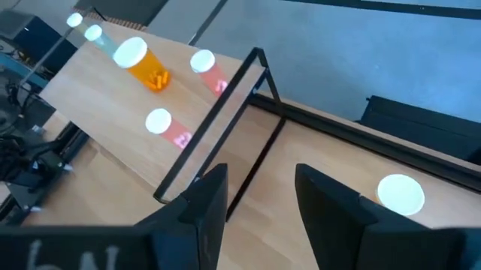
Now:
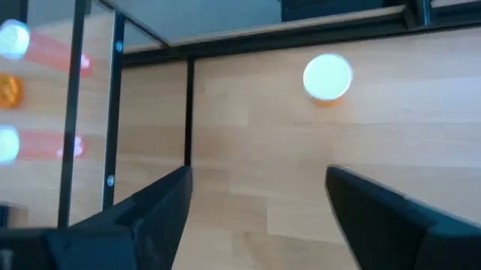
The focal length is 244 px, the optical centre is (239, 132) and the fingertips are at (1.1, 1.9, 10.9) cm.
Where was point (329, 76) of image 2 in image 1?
[403, 197]
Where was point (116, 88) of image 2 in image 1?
[237, 118]
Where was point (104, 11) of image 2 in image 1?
[260, 64]
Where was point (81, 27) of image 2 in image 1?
[244, 70]
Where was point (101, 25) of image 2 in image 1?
[253, 72]
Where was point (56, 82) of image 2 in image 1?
[192, 88]
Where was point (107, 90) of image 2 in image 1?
[231, 116]
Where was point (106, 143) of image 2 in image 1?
[210, 152]
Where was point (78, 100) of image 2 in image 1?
[215, 117]
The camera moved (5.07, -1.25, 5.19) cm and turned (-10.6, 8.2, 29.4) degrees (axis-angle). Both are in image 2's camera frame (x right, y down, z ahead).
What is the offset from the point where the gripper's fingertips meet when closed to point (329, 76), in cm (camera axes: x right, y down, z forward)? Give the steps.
In image 1: (403, 197)
Lens distortion: small
With the camera's turn undone = (403, 197) rotated by (10.6, -8.2, -29.4) degrees = (356, 77)
Shift in x = 356 - 329 = 27 px
Pixels from centre = 356 - 239 = 117 px
Depth = (focal length · move right - pixels from centre · move ahead) / shift = (244 · 5.07 - 117 · 5.19) / 27 = (1237.08 - 607.23) / 27 = 629.85 / 27 = 23.3 cm
Right of the camera ≈ 8.8 cm
Down from the camera ≈ -5.4 cm
Offset = (right, down, depth) - fingertips = (8.8, -5.4, 23.3) - (1.1, 1.9, 10.9) = (7.7, -7.3, 12.4) cm
If I closed now, would that point be between the fingertips? no
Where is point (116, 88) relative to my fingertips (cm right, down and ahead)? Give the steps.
In image 1: (237, 118)
Lens distortion: small
With the camera's turn undone = (237, 118) rotated by (10.6, -8.2, -29.4) degrees = (184, 85)
Shift in x = 184 - 116 = 68 px
Pixels from centre = 184 - 239 = -55 px
Depth = (focal length · move right - pixels from centre · move ahead) / shift = (244 · 5.07 - (-55) · 5.19) / 68 = (1237.08 - (-285.45)) / 68 = 1522.53 / 68 = 22.4 cm
Right of the camera = (x - centre x) · depth / focal length = (116 - 239) · 22.4 / 244 = -11.3 cm
Down from the camera = (y - centre y) · depth / focal length = (88 - 132) · 22.4 / 244 = -4.0 cm
Offset = (right, down, depth) - fingertips = (-11.3, -4.0, 22.4) - (1.1, 1.9, 10.9) = (-12.4, -5.9, 11.5) cm
If I closed now, would that point be between the fingertips? no
